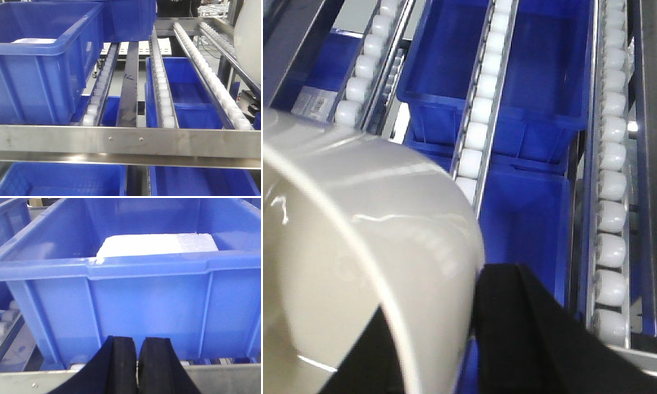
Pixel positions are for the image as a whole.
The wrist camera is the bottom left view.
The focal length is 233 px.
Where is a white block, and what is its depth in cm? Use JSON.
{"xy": [156, 245], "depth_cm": 49.4}
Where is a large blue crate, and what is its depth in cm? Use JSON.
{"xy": [146, 293], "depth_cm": 27.3}
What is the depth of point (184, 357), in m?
0.335
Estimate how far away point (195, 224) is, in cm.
65.7
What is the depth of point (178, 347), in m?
0.324
